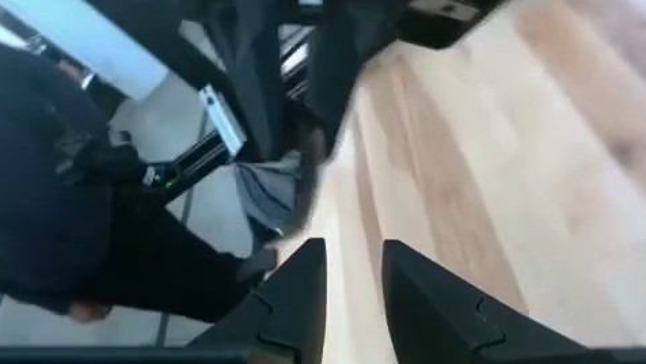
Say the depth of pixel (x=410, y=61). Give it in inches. Approx. 19.5 inches
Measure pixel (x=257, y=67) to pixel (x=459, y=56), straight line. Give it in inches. Approx. 14.0 inches
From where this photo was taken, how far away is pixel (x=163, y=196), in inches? Approx. 26.7 inches
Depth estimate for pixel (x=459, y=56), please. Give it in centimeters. Approx. 44.6 centimeters
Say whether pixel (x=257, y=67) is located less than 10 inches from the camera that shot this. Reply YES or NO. YES
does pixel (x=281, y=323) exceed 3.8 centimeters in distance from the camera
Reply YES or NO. YES
